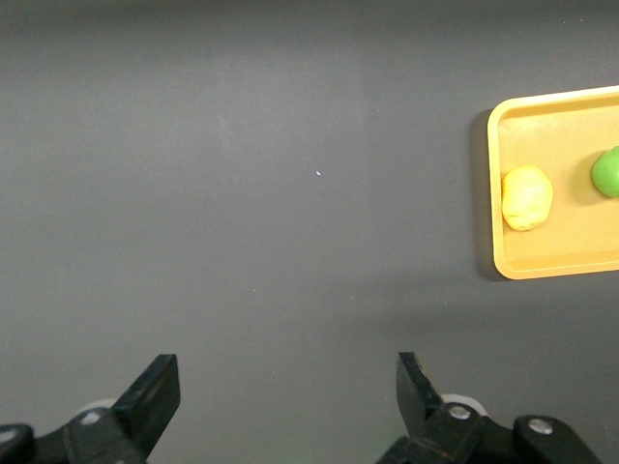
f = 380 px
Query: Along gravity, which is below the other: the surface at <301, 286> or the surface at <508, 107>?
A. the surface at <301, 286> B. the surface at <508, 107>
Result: A
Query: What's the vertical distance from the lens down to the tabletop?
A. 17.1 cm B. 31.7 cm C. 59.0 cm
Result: C
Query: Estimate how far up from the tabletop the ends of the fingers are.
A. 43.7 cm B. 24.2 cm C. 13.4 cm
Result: A
